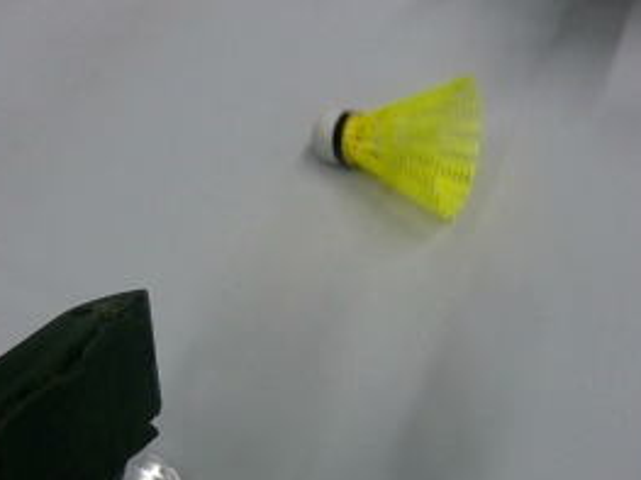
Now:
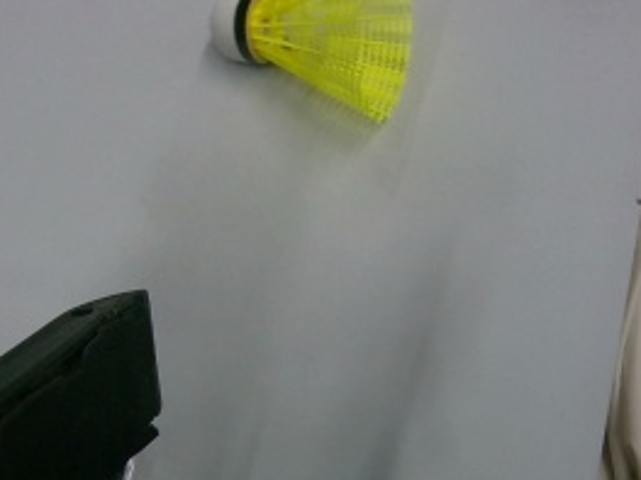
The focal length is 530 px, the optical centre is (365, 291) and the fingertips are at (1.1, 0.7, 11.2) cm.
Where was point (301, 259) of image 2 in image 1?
[359, 325]
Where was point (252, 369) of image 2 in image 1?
[303, 415]
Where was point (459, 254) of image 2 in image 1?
[505, 339]
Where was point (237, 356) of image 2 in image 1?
[291, 402]
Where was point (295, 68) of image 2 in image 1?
[379, 168]
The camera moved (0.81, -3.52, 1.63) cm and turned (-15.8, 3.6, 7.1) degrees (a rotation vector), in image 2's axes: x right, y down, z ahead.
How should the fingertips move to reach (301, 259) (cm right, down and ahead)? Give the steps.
In image 1: (359, 325)
Lens distortion: small
With the camera's turn undone = (359, 325) rotated by (15.8, -3.6, -7.1) degrees = (320, 180)
Disparity in y = 180 - 259 = -79 px
Pixels from centre = 180 - 291 = -111 px
Depth = (focal length * move down - pixels from centre * move ahead) / disparity = (530 * (-3.52) - (-111) * 1.63) / (-79) = (-1865.6 - (-180.93)) / (-79) = -1684.67 / (-79) = 21.3 cm
Right of the camera = (x - centre x) * depth / focal length = (301 - 365) * 21.3 / 530 = -2.6 cm
Down from the camera = (y - centre y) * depth / focal length = (259 - 291) * 21.3 / 530 = -1.3 cm
From the fingertips = (right, down, depth) - fingertips = (-2.6, -1.3, 21.3) - (1.1, 0.7, 11.2) = (-3.7, -2.0, 10.1) cm
Would the fingertips close on that exact spot? no
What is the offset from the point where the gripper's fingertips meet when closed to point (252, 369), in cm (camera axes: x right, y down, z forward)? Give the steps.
In image 1: (303, 415)
Lens distortion: small
With the camera's turn undone = (303, 415) rotated by (15.8, -3.6, -7.1) degrees = (278, 276)
Disparity in y = 276 - 369 = -93 px
Pixels from centre = 276 - 291 = -15 px
Depth = (focal length * move down - pixels from centre * move ahead) / disparity = (530 * (-3.52) - (-15) * 1.63) / (-93) = (-1865.6 - (-24.45)) / (-93) = -1841.15 / (-93) = 19.8 cm
Right of the camera = (x - centre x) * depth / focal length = (252 - 365) * 19.8 / 530 = -4.2 cm
Down from the camera = (y - centre y) * depth / focal length = (369 - 291) * 19.8 / 530 = 2.9 cm
From the fingertips = (right, down, depth) - fingertips = (-4.2, 2.9, 19.8) - (1.1, 0.7, 11.2) = (-5.3, 2.2, 8.6) cm
Would the fingertips close on that exact spot? no
